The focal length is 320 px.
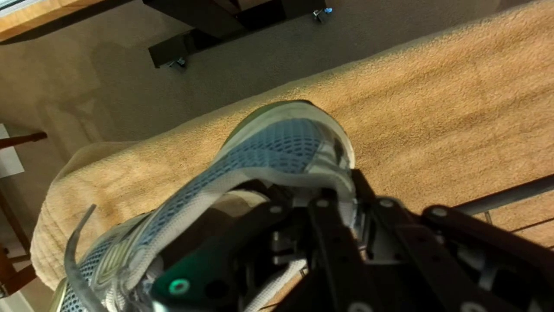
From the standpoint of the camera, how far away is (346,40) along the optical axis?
1.148 meters

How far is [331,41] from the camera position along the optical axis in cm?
115.3

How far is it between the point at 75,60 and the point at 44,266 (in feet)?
3.285

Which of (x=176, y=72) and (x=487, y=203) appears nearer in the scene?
(x=487, y=203)

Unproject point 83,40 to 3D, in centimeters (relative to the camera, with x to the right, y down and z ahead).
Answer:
(-76.6, -45.5, 124.5)

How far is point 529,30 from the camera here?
1.341 ft

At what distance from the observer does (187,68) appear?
1223 millimetres

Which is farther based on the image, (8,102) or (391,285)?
(8,102)

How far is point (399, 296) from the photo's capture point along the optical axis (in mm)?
83

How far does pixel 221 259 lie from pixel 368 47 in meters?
1.185

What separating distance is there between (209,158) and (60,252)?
31.7 cm

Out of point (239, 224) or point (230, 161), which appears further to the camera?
point (230, 161)

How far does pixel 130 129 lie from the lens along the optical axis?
130.0 cm

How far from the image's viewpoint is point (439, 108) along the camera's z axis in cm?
43.8

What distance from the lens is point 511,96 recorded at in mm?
427

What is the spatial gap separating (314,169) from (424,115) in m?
0.357

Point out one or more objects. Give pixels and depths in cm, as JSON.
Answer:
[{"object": "sneaker", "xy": [277, 138], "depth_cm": 16.2}]

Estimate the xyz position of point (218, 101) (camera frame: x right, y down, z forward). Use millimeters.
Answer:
(-239, -218, 1242)
